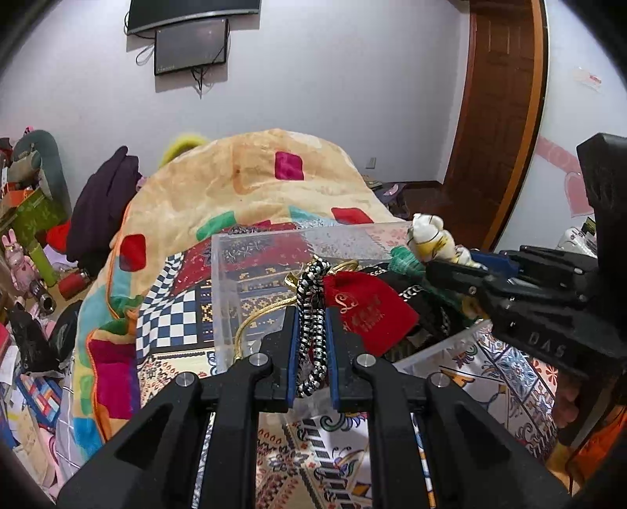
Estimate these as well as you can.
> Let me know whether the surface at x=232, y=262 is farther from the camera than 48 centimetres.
no
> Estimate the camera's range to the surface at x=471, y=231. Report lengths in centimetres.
165.0 centimetres
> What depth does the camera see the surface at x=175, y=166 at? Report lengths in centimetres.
58.1 centimetres
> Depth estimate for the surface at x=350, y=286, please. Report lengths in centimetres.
15.7 centimetres
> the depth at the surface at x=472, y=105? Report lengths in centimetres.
145.3 centimetres
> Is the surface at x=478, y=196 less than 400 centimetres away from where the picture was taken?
yes
